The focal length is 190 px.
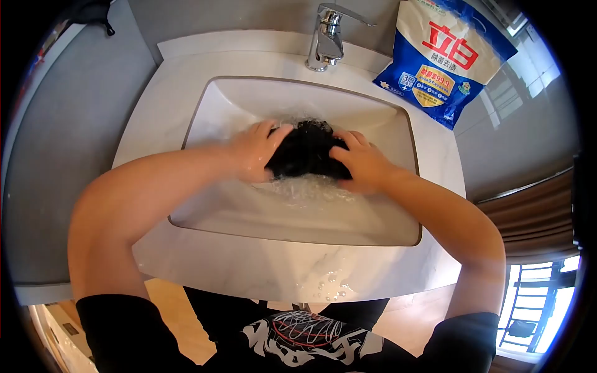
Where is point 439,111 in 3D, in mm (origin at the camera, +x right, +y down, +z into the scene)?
(348, -207, 319)

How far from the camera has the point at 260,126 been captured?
1.124 ft

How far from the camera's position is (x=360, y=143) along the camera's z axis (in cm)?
34.2

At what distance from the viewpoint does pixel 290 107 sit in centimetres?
40.1

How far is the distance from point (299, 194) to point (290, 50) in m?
0.34

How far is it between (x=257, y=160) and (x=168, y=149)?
15.9 cm

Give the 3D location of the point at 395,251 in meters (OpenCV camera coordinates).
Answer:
(0.170, 0.087, 0.276)

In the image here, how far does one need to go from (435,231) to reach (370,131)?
0.29 m

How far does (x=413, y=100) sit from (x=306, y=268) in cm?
41.5

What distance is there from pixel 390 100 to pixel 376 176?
196 millimetres

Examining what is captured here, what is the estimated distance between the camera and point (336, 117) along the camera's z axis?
0.42 meters

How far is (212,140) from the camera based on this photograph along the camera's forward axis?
0.37 metres

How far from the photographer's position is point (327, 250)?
0.881 ft

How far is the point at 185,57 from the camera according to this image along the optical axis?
319 mm

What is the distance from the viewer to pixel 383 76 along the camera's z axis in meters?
0.32

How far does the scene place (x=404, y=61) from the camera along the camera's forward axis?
0.845 feet

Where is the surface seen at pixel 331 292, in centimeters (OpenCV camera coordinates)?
(5.6, 13.8, 25.4)

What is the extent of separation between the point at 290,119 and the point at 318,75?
12.8cm
